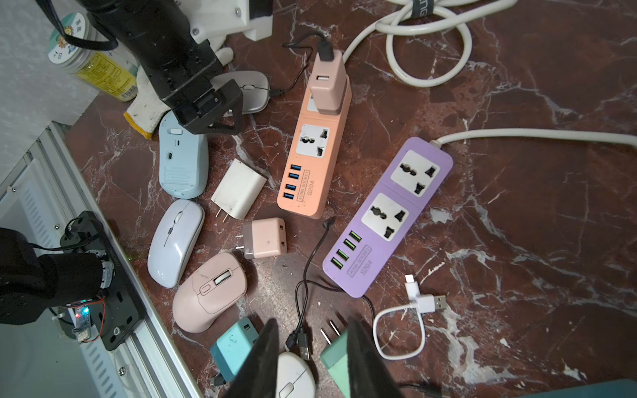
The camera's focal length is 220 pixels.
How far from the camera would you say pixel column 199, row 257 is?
Approximately 30.4 centimeters
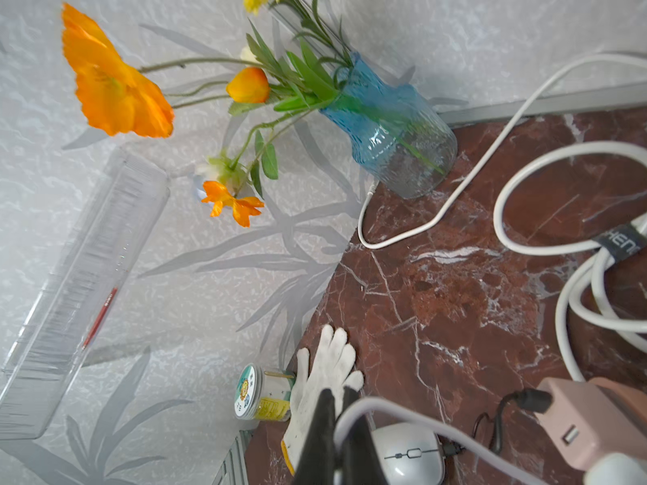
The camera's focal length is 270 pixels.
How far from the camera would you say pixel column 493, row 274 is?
Approximately 29.6 centimeters
